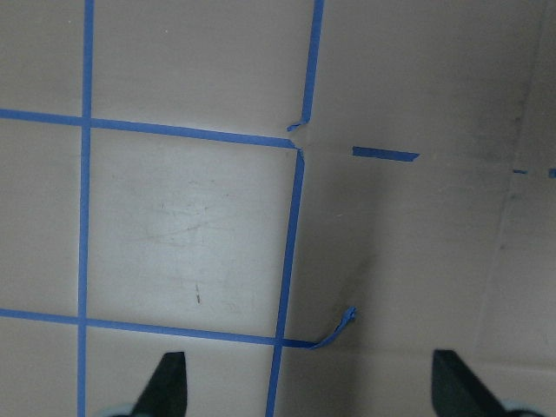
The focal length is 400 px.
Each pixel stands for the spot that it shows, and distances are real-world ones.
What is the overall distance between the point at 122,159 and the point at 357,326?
338mm

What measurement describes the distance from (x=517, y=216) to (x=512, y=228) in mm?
15

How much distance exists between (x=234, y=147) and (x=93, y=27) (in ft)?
0.636

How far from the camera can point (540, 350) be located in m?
0.491

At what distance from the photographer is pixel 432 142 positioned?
1.458 ft

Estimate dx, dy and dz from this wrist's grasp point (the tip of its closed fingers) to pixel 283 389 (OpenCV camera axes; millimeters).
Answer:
(-9, 171, 346)

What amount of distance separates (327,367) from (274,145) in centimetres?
28.1

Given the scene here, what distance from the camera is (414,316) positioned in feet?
1.590

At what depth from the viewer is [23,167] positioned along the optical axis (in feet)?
1.493

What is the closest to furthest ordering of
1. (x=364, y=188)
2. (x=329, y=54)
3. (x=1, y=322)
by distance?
(x=329, y=54)
(x=364, y=188)
(x=1, y=322)

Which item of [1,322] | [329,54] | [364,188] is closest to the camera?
[329,54]

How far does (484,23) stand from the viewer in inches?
16.52

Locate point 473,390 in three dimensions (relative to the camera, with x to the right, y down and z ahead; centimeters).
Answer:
(5.6, 5.3, 11.6)

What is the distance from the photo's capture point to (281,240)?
1.536ft

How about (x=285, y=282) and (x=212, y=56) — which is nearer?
(x=212, y=56)

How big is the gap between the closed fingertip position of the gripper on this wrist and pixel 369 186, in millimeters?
318

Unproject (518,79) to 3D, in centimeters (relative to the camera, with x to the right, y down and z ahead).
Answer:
(25.4, -13.8, 43.0)

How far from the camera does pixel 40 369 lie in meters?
0.506

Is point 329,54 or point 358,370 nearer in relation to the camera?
point 329,54

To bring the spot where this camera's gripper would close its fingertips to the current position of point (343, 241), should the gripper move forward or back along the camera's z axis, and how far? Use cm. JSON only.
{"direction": "forward", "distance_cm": 30.7}

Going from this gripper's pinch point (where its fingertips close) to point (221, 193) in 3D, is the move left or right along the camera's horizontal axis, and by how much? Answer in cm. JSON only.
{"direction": "left", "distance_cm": 8.1}

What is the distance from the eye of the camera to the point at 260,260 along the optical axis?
474 millimetres

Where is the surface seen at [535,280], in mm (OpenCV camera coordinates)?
(300, 85, 474)

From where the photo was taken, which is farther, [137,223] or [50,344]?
[50,344]

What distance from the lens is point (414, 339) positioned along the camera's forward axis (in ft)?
1.609

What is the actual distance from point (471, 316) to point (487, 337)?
36 millimetres

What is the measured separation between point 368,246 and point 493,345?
0.661ft
